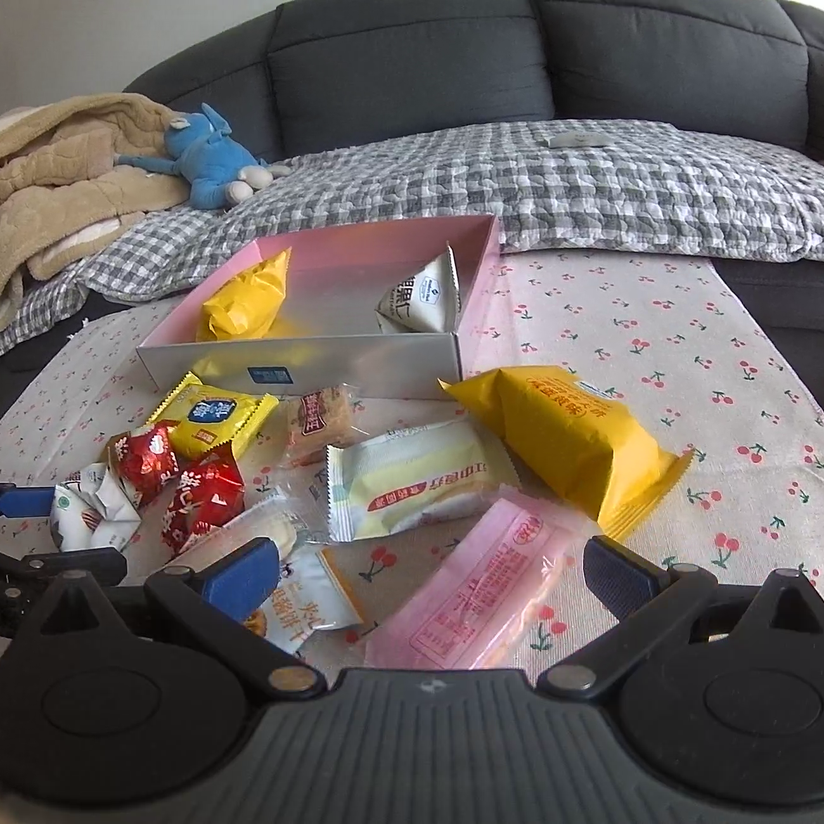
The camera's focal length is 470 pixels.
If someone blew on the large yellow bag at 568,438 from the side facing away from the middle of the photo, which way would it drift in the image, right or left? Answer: left
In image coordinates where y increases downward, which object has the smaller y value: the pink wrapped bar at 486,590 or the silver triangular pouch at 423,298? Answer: the silver triangular pouch
